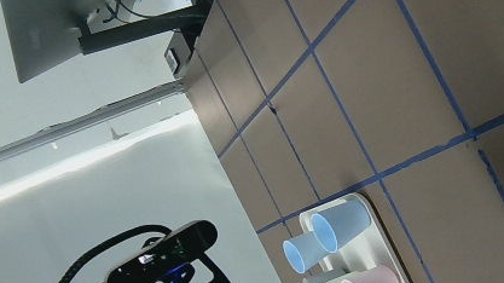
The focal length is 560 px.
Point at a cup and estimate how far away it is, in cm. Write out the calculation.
Position in the image: (339, 224)
Opposite edges: (317, 236), (368, 210)
Size in the image = sqrt((368 - 317)**2 + (236 - 210)**2) = 57 px
Real size ~ 10.1 cm
Depth = focal length * real size / size in the image = 560 * 10.1 / 57 = 99.2 cm
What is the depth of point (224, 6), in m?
1.150
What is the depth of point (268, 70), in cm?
109.6
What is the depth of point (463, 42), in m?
0.644
